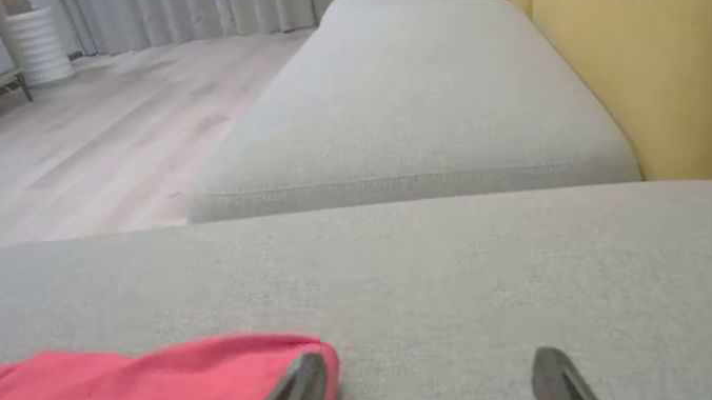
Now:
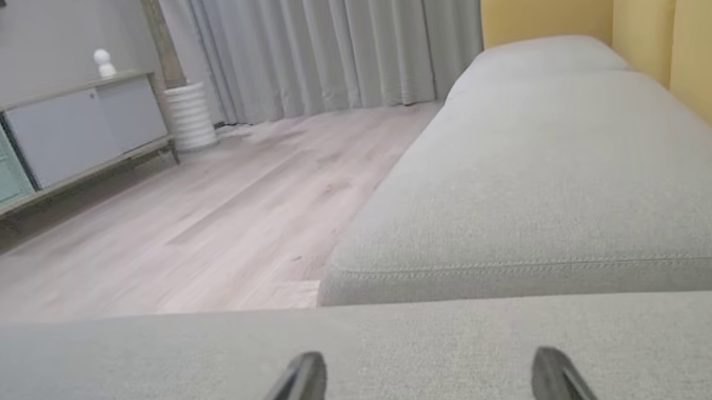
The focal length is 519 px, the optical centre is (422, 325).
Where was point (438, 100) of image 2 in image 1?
[316, 26]
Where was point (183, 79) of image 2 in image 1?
[27, 4]
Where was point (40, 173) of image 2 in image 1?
out of view
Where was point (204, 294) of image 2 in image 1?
[77, 238]
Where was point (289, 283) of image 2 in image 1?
[168, 220]
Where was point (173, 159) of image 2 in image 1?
[24, 96]
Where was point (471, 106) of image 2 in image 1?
[339, 32]
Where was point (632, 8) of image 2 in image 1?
out of view
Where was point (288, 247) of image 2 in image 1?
[164, 185]
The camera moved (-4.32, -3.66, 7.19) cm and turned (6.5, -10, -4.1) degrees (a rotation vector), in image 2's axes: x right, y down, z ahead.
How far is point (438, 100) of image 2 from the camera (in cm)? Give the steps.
In image 1: (316, 26)
Lens distortion: small
Corrected for the turn = (316, 26) rotated by (-6.5, 10, 4.1) degrees = (429, 101)
Shift in x = 429 - 438 = -9 px, too small to triangulate
Depth by eye: about 349.0 cm
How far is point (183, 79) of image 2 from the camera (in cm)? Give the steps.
In image 1: (27, 4)
Lens distortion: too large to triangulate
Depth by eye: about 316.8 cm
